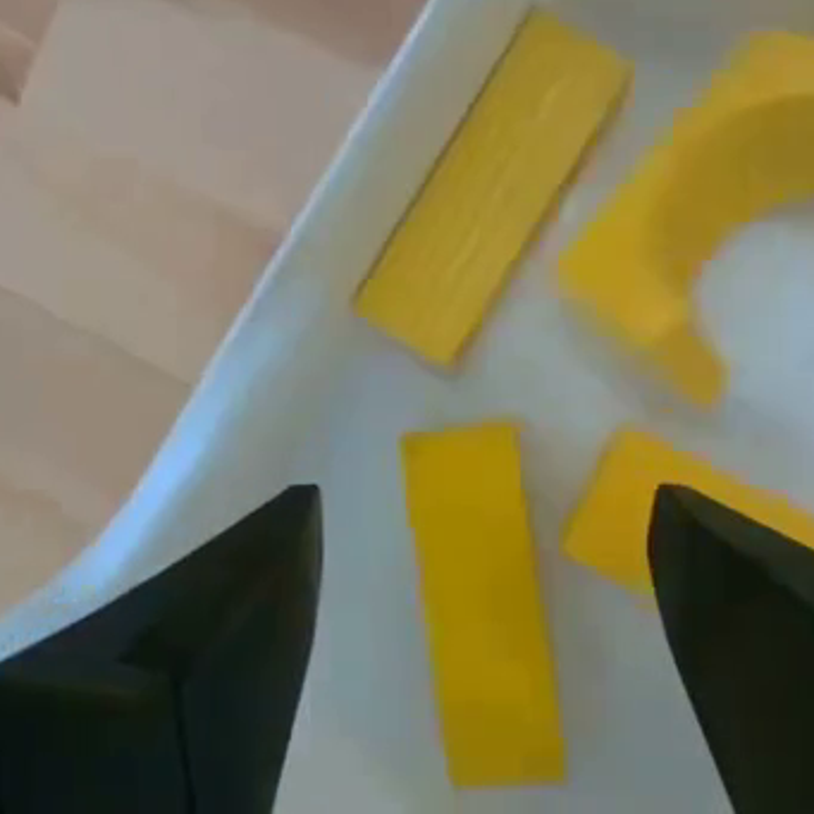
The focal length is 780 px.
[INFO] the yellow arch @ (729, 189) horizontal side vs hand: right
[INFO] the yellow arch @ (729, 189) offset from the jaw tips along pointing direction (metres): 0.061
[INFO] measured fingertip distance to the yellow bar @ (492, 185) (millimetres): 89
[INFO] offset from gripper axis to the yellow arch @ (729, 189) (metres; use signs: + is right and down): (0.051, -0.039)
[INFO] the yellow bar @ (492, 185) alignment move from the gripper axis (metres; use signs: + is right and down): (0.007, -0.038)
